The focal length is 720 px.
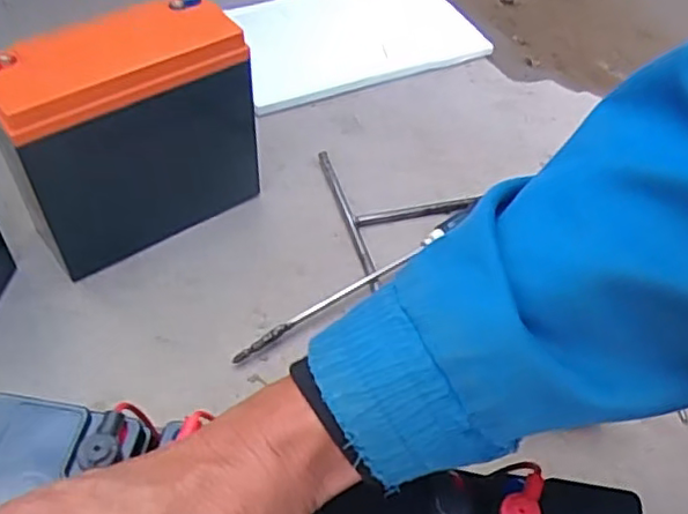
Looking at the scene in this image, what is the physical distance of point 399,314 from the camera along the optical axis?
259 mm

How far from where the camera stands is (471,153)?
0.742 m

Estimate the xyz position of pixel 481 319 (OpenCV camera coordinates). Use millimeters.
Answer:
(49, 22, 251)

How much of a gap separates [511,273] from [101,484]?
0.519 feet

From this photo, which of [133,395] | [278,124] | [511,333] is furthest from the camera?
[278,124]

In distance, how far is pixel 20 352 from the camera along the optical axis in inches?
21.74

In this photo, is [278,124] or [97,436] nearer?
[97,436]

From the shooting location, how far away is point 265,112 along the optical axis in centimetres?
74.3

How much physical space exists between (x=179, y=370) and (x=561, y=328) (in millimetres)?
356

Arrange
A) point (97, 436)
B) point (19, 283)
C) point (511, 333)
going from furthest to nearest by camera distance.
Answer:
point (19, 283)
point (97, 436)
point (511, 333)

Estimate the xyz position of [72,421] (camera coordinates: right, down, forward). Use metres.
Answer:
(-0.123, 0.074, 0.329)

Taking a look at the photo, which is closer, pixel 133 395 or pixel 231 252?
pixel 133 395

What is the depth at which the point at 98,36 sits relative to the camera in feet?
1.655

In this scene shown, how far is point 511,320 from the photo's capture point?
25.0 cm

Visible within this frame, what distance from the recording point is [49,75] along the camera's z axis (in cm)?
49.5

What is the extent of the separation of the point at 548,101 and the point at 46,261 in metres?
0.554

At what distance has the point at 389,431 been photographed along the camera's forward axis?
25.2cm

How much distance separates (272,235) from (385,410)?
40.6 centimetres

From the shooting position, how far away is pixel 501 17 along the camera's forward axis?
94.9cm

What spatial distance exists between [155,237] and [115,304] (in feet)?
0.242

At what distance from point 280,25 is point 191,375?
510 millimetres

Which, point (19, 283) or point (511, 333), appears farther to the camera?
point (19, 283)

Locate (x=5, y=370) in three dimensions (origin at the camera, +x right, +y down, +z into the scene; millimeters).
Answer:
(-250, 84, 543)
